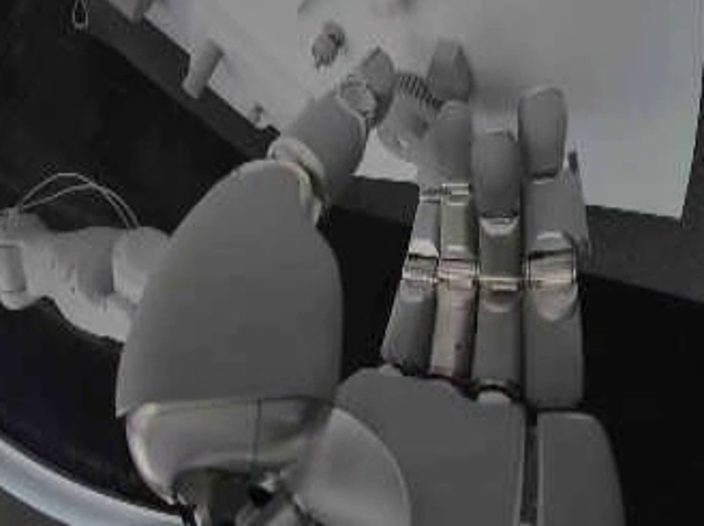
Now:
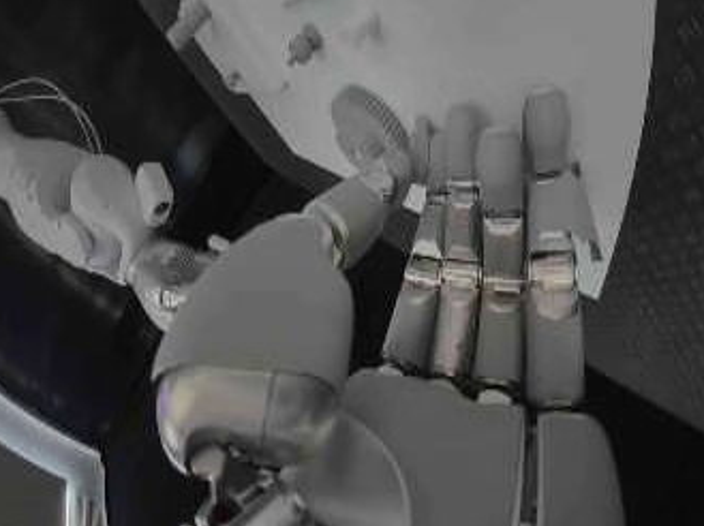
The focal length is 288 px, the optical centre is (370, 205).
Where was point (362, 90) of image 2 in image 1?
[397, 72]
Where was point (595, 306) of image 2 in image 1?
[676, 226]
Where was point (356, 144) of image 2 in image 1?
[398, 133]
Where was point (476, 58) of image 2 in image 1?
out of view
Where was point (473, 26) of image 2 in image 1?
out of view
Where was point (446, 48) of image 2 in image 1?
out of view
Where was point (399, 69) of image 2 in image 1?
[435, 32]
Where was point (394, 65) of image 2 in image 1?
[429, 29]
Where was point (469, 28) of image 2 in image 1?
out of view
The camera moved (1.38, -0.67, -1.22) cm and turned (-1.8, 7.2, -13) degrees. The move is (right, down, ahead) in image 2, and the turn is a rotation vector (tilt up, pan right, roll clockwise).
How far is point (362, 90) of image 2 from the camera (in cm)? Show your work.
Match in image 1: (397, 72)
Lens distortion: too large to triangulate
Depth ≈ 16.1 cm
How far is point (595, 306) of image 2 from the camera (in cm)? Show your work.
Match in image 1: (676, 226)
Lens distortion: too large to triangulate
Depth ≈ 15.0 cm
